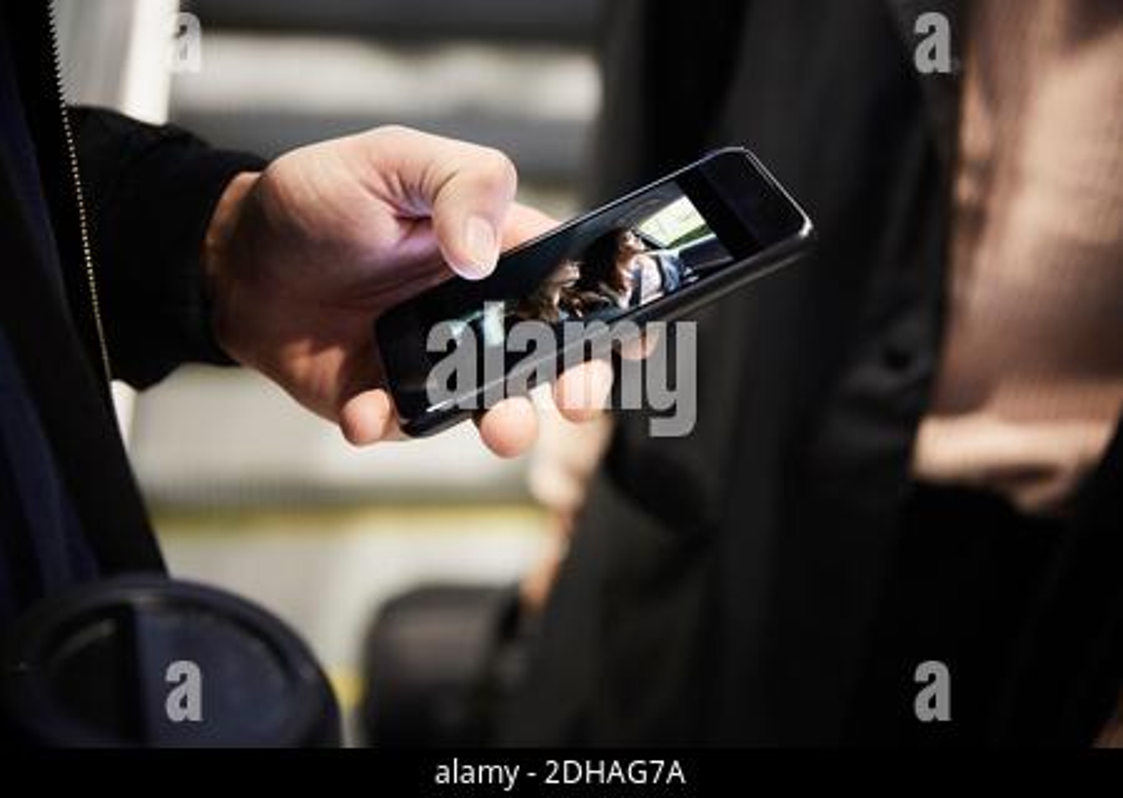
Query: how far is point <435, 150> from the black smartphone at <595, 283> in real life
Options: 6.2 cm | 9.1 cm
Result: 6.2 cm
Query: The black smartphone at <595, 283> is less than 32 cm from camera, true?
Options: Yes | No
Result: No
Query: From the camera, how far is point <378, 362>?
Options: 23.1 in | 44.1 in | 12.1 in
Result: 23.1 in
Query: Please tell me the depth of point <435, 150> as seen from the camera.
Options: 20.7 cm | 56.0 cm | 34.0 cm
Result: 56.0 cm
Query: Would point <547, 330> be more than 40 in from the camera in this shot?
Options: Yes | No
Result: No
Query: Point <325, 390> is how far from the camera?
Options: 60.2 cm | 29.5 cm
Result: 60.2 cm
